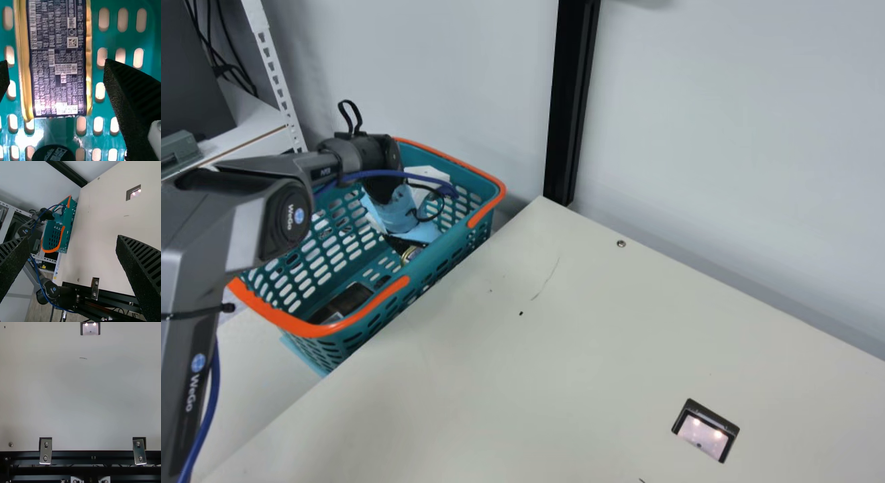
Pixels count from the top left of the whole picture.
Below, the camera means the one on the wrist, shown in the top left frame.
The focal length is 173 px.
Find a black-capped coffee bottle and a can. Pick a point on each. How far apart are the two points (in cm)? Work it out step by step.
Black-capped coffee bottle: at (53, 159), depth ≈ 14.9 cm
Can: at (59, 54), depth ≈ 11.5 cm
Difference across the image ≈ 8.9 cm
Depth difference = 14.9 − 11.5 = 3.4 cm
Straight-line distance = √(difference across the image² + depth difference²) = √(8.9² + 3.4²) = 9.5 cm
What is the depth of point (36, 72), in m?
0.117
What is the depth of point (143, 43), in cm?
16.4
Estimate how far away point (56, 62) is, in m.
0.116
